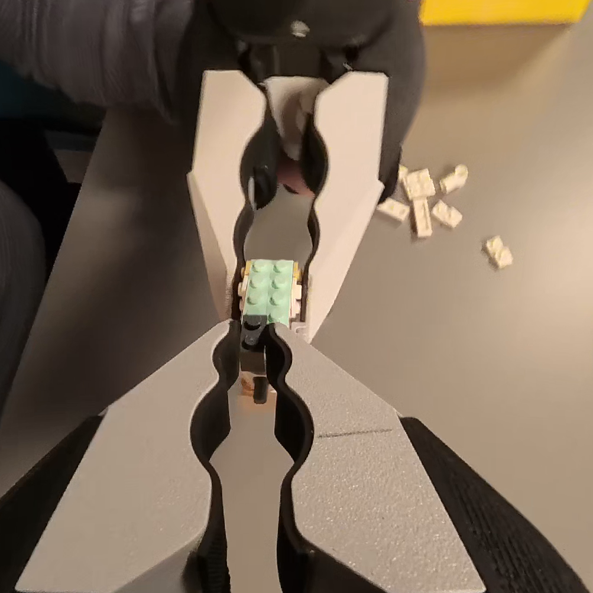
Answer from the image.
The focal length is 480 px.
what depth is the spot at pixel [213, 25] at
Say it as you would aloud. eight inches
I want to know how far the spot at pixel [487, 206] is from the camera. Say it as you would aloud. twelve inches
how far away is the spot at pixel [551, 120] from the camera in this shot
Say it as you would aloud. thirteen inches
What's the camera's distance to the spot at pixel [329, 103]? Say it as you would aloud. eight inches
